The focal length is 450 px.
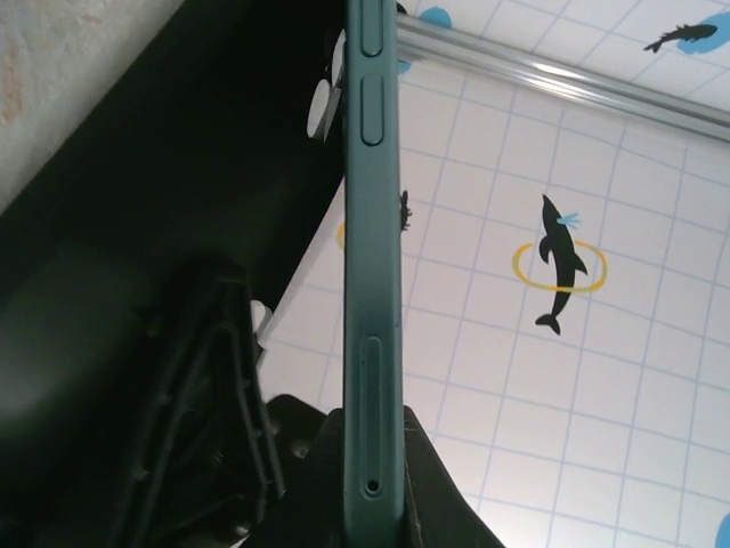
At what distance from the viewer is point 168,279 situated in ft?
0.31

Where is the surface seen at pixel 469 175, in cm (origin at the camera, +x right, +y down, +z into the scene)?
(14.5, -13.9, 61.5)

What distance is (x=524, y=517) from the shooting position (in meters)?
0.57

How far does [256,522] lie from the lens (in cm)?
11.9

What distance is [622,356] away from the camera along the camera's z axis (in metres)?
0.61

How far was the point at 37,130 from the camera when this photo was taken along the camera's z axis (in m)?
0.35

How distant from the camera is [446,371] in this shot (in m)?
0.58

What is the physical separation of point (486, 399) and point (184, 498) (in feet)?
1.74

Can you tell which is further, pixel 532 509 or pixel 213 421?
pixel 532 509

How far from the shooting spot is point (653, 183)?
2.095ft

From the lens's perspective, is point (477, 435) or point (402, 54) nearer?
point (477, 435)

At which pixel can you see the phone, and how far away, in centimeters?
(371,230), 6.7 centimeters

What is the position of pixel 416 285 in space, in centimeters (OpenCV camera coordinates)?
(7.0, 1.3, 59.2)

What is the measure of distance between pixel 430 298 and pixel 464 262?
0.07 m

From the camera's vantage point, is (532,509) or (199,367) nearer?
(199,367)

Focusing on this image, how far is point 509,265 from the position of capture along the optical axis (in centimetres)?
60.7

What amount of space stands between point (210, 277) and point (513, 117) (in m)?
0.63

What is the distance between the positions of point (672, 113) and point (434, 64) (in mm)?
343
